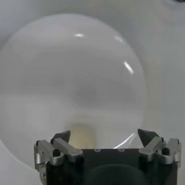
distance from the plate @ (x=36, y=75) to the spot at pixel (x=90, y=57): 4.5 inches.
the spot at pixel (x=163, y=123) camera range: 16.5 inches.
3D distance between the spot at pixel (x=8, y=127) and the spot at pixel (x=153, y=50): 14.2 inches.
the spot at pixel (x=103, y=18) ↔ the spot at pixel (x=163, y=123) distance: 11.6 inches.
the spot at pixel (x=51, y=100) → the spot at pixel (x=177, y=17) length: 15.2 inches.
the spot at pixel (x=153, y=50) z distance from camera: 16.0 inches.
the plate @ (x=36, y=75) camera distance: 12.7 inches.
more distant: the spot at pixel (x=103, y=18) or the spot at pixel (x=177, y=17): The spot at pixel (x=177, y=17).
